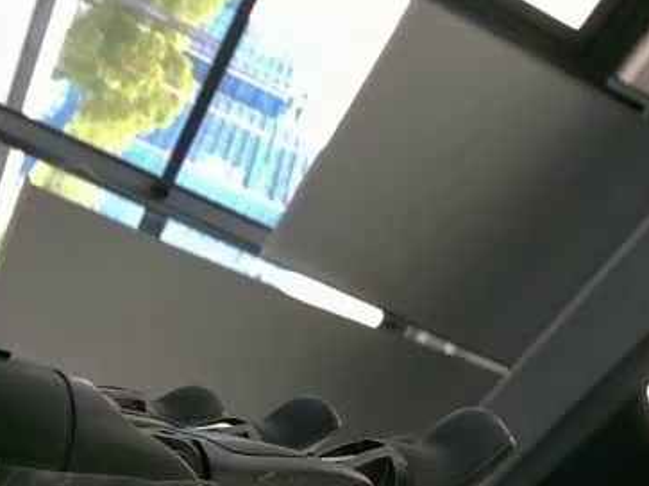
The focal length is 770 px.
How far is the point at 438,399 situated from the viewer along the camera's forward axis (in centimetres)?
235.8

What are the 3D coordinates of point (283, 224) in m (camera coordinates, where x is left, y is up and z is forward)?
(0.115, 0.053, 2.138)

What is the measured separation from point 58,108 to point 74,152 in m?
0.132

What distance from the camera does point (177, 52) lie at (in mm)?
2040

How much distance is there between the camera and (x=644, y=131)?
79.09 inches

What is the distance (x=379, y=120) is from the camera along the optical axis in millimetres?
1999

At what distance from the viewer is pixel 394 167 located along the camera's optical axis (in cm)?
205.9

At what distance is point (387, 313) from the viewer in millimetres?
2271

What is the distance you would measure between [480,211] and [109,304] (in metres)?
1.076

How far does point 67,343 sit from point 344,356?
0.818 m

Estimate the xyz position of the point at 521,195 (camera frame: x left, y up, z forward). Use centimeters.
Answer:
(-53.1, 12.9, 209.6)

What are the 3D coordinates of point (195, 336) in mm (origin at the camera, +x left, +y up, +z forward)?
(377, -273, 2248)

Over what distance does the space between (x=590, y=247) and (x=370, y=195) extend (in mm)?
637

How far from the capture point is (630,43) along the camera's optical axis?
76.50 inches

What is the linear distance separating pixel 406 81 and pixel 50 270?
1110mm

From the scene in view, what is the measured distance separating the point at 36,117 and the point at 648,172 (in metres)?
1.688

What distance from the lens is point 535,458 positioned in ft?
7.563

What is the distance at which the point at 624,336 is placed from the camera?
2.121 metres
